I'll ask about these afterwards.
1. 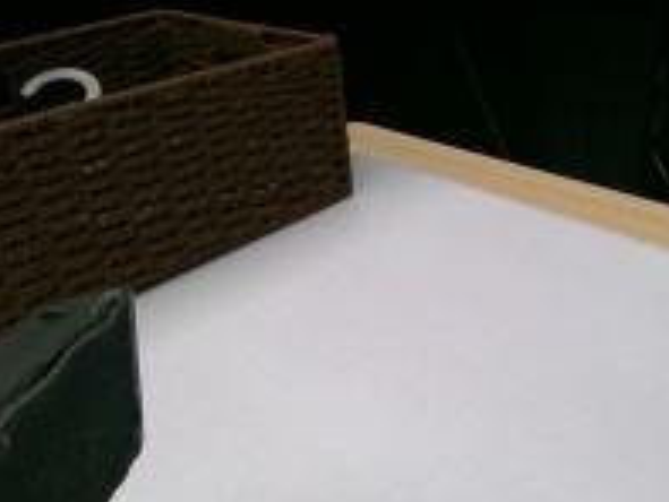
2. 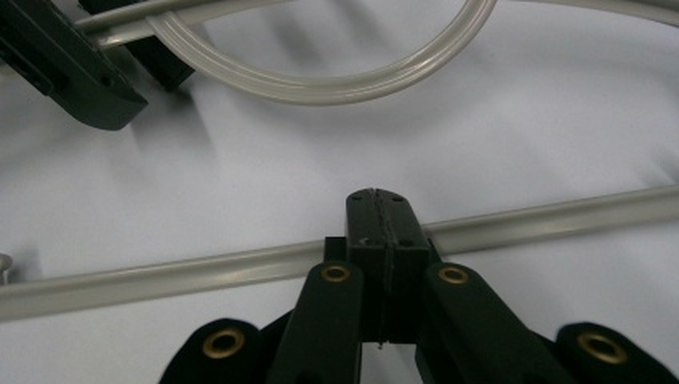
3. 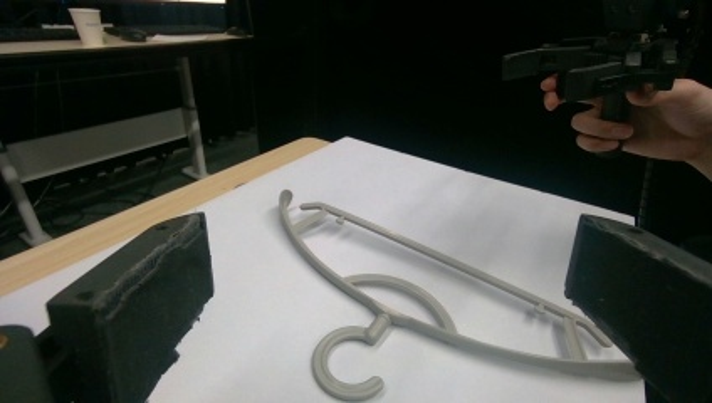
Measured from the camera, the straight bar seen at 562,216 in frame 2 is 0.125 m away.
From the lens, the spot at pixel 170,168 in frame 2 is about 0.139 m away.
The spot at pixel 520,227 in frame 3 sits 0.487 m from the camera.
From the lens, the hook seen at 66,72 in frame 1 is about 0.661 m away.
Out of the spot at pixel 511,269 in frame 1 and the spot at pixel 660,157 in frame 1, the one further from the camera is the spot at pixel 660,157 in frame 1.
